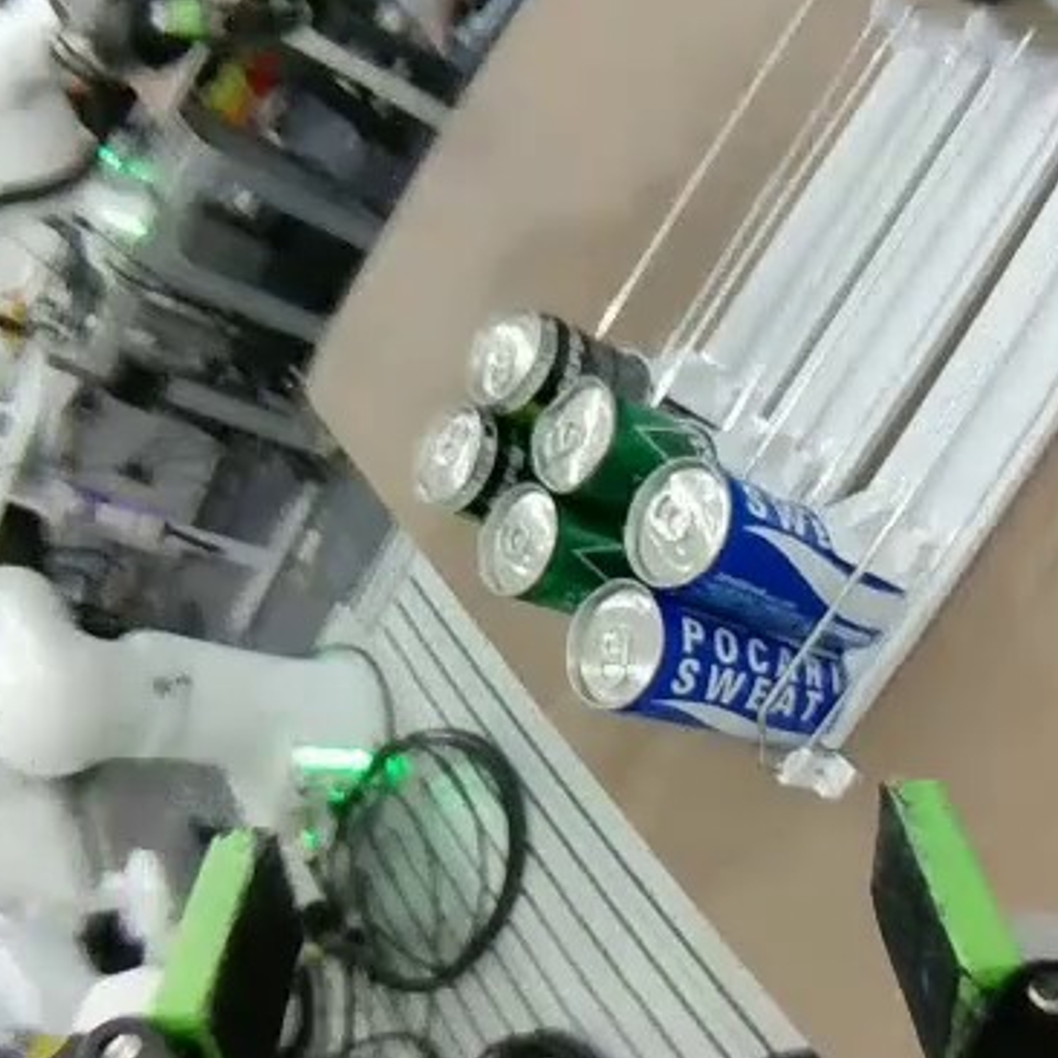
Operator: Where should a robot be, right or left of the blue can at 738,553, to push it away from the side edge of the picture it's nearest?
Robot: right
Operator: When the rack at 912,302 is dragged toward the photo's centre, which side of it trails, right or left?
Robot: right
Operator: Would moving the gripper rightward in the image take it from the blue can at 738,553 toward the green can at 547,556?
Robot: no
